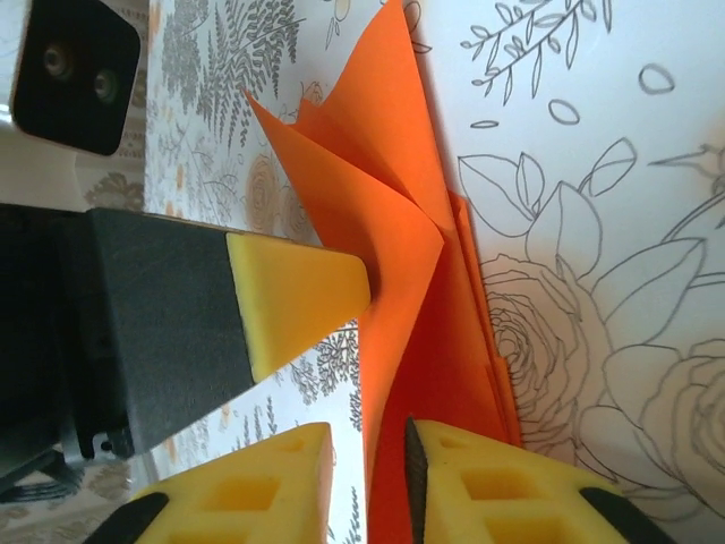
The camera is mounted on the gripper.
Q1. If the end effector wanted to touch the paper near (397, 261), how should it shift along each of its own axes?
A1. right 0.007 m, up 0.025 m, forward 0.036 m

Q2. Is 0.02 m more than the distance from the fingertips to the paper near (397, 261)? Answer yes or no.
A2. no

